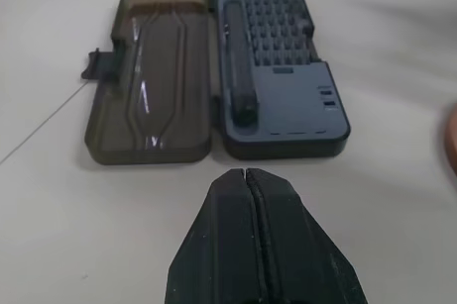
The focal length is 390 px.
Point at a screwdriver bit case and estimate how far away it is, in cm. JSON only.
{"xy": [281, 110], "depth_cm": 25.2}
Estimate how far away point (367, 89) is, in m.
0.284
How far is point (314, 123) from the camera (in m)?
0.244
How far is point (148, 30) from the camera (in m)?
0.337
